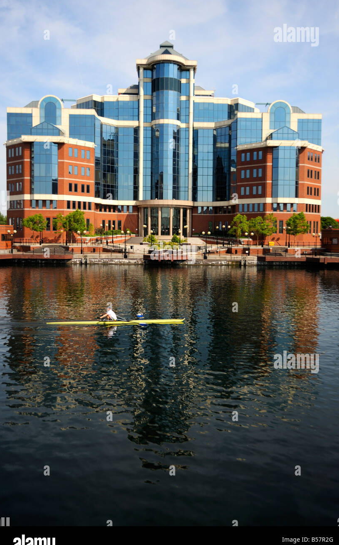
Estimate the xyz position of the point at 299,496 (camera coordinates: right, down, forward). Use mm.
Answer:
(3618, 6258, 11934)

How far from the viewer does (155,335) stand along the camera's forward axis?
2899 cm

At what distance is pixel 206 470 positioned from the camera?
13002 millimetres

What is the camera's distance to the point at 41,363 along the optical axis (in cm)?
2298

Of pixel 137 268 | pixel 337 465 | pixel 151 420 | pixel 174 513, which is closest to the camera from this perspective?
pixel 174 513

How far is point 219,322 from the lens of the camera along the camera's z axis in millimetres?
33341

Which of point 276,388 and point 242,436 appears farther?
point 276,388

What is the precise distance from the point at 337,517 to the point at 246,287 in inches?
1673

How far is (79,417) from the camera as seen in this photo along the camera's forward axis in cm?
1649

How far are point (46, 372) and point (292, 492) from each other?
1357 centimetres

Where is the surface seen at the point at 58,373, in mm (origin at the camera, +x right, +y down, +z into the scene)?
(-5529, 5027, 21371)

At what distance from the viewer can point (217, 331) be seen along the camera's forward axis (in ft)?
99.8

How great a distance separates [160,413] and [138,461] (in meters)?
3.45

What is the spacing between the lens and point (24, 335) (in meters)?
28.6

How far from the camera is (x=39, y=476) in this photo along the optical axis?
12.8 meters

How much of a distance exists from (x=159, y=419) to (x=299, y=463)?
17.4 ft

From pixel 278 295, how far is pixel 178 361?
2699 cm

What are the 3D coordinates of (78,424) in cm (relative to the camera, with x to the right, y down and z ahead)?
(-337, 564, 1591)

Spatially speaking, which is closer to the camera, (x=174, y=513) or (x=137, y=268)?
(x=174, y=513)

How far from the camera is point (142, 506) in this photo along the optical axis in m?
11.5

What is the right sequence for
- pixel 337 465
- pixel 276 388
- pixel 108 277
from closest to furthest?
pixel 337 465
pixel 276 388
pixel 108 277

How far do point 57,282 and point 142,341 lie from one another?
1222 inches

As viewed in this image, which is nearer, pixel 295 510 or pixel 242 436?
pixel 295 510
